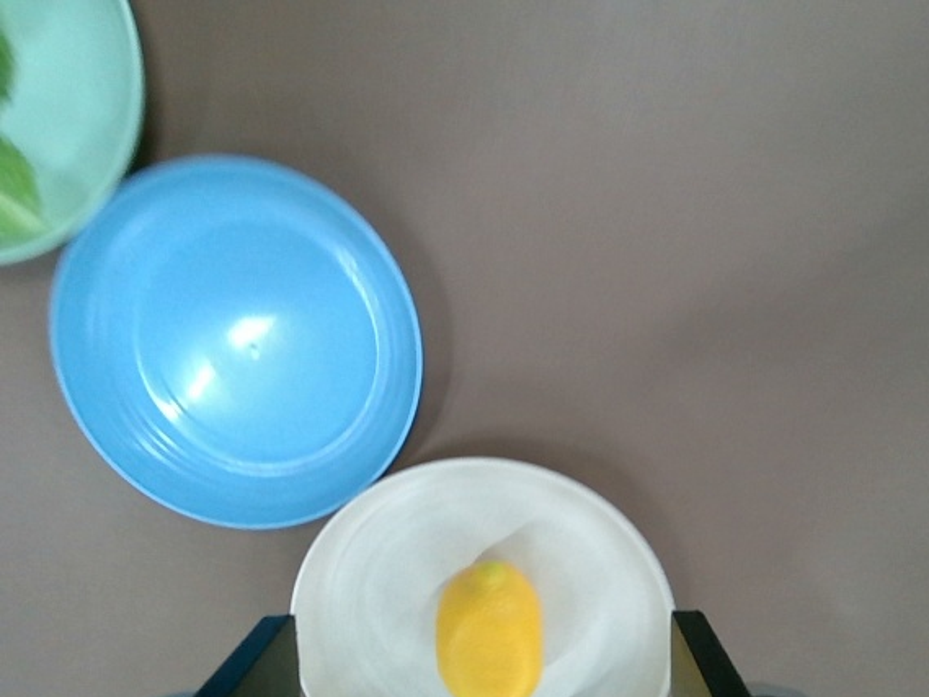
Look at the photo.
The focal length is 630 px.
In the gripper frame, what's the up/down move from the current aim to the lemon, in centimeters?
Target offset 8.4 centimetres down.
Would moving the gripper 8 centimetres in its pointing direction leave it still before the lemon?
yes
